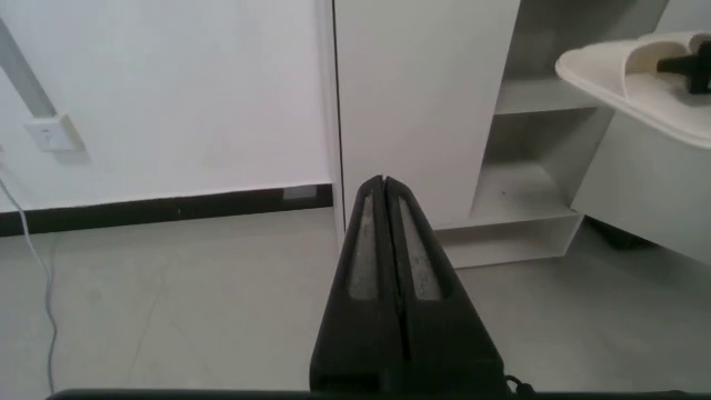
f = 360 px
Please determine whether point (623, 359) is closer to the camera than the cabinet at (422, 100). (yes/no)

No

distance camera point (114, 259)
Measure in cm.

91cm

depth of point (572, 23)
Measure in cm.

77cm

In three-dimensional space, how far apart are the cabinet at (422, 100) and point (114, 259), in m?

0.85m

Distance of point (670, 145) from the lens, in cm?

63cm

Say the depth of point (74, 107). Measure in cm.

81cm

